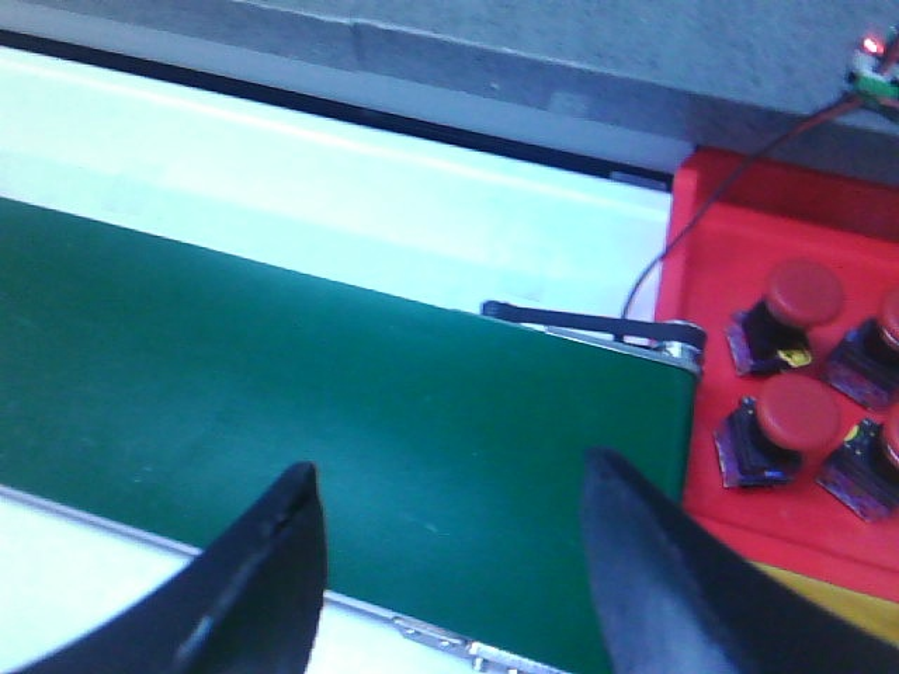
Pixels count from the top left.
### Looking at this photo, what's the depth of the red tray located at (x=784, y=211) in millimeters?
461 mm

### How far in the gripper's pointing direction does the red button located at (x=804, y=298) lie beyond the fingertips in millimeters?
236 mm

### Where does the red tray sit laterally compared with the fingertips in millimeters?
Right: 219 mm

### What direction, left or right, puts the gripper in line with the red button located at (x=804, y=298)?
Right

